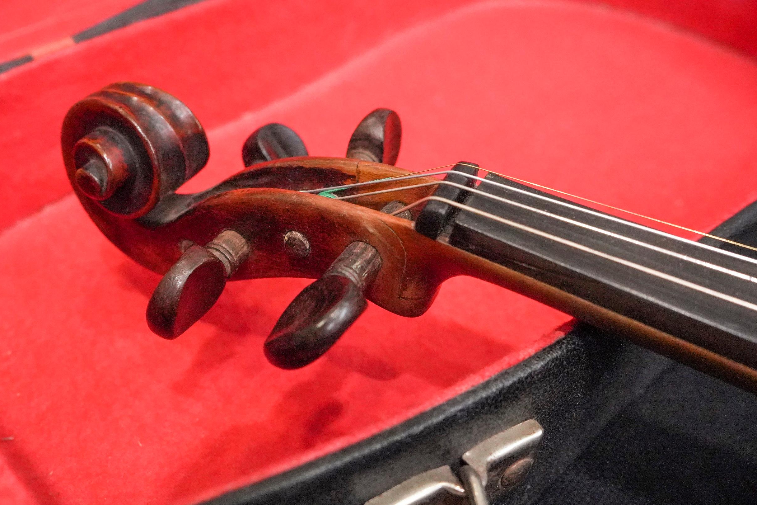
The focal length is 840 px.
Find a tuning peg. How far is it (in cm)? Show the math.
Location: (323, 309)
Endpoints: (275, 365), (375, 249)
Size in pixels = √((375 − 275)² + (365 − 249)²) = 153 px
Physical size ≈ 3.9 cm
Depth = focal length × physical size / size in pixels = 840 × 3.9 / 153 = 21.4 cm
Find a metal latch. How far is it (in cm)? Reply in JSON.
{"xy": [450, 503], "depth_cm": 21.3}
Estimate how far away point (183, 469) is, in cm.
27.1
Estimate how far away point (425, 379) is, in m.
0.294
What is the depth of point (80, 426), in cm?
28.3
